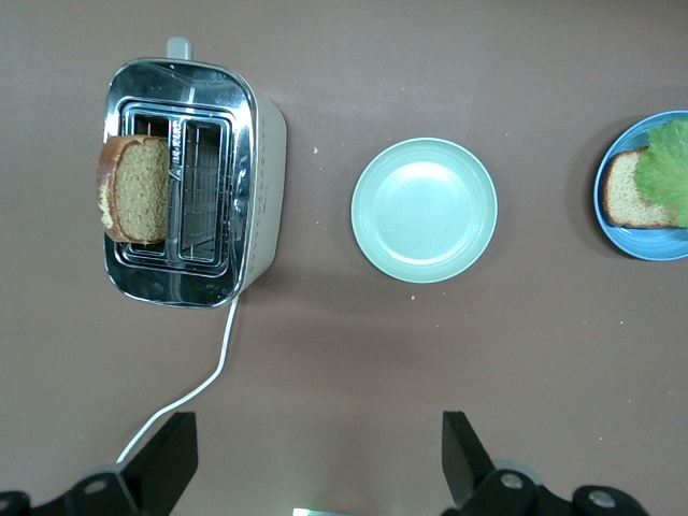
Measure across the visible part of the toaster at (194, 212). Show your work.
Physical span ~ 24.3 cm
Edge pixels: (194, 61), (194, 306)
Apparent span = 306 - 61 = 245 px
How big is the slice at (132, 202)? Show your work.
Physical span ~ 10.0 cm
Edge pixels: (131, 242), (134, 135)
Apparent span = sqrt((134 - 131)**2 + (242 - 135)**2) = 107 px
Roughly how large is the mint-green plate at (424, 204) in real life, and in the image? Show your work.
Physical span ~ 19.8 cm
Edge pixels: (352, 210), (497, 210)
Apparent span = 497 - 352 = 145 px
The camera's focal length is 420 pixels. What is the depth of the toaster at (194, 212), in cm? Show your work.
Depth = focal length * physical span / apparent span = 420 * 24.3 / 245 = 41.7 cm
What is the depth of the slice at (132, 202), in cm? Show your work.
Depth = focal length * physical span / apparent span = 420 * 10.0 / 107 = 39.3 cm
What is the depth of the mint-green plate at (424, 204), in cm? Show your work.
Depth = focal length * physical span / apparent span = 420 * 19.8 / 145 = 57.4 cm
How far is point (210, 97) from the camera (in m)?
0.397
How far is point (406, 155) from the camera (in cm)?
56.5
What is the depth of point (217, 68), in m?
0.394
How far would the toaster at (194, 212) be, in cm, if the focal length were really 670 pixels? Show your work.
Depth = focal length * physical span / apparent span = 670 * 24.3 / 245 = 66.5 cm
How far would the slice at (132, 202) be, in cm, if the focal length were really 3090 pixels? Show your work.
Depth = focal length * physical span / apparent span = 3090 * 10.0 / 107 = 288.8 cm
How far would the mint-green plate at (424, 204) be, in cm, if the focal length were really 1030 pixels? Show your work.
Depth = focal length * physical span / apparent span = 1030 * 19.8 / 145 = 140.6 cm
